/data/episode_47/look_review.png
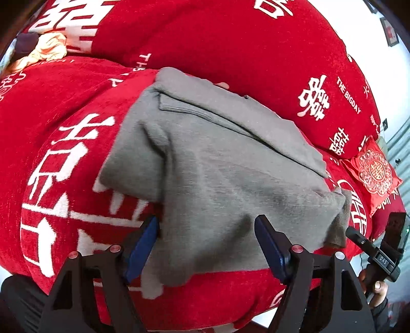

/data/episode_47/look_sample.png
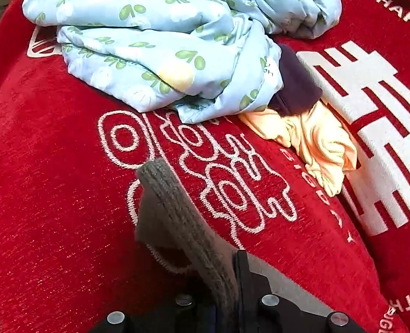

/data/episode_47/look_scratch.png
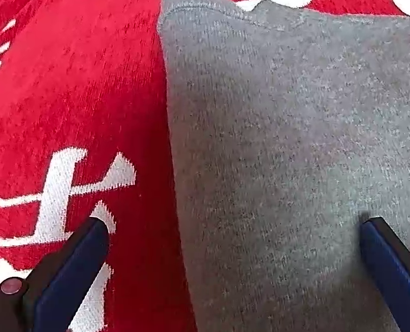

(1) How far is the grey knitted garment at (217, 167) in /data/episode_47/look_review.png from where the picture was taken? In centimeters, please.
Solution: About 13.8 centimetres.
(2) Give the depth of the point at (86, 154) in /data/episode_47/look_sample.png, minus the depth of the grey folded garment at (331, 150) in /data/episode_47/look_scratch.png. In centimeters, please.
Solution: 3.5 centimetres.
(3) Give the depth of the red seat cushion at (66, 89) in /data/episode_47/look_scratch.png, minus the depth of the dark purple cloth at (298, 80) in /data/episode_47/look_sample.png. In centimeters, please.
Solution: -11.0 centimetres.
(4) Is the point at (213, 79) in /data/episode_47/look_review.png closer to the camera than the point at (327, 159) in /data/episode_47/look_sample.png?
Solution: No.
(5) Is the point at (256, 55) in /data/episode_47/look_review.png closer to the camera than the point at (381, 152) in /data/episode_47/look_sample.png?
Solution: No.
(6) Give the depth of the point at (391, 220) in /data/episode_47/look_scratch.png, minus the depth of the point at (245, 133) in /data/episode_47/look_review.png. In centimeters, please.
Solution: -13.5 centimetres.
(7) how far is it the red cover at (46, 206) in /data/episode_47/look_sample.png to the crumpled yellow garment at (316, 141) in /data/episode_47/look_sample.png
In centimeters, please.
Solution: About 37.3 centimetres.
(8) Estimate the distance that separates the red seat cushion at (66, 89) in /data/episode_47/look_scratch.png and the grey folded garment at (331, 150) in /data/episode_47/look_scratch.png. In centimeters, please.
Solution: About 17.4 centimetres.
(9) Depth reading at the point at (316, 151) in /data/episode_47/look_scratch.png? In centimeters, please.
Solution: About 11.4 centimetres.
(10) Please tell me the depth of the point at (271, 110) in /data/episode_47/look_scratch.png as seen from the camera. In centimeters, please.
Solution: About 12.3 centimetres.
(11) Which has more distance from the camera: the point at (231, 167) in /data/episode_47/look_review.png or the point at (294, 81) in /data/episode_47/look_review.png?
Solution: The point at (294, 81) in /data/episode_47/look_review.png.
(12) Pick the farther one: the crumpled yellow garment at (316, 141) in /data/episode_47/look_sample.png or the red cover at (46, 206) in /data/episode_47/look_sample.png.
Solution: The crumpled yellow garment.
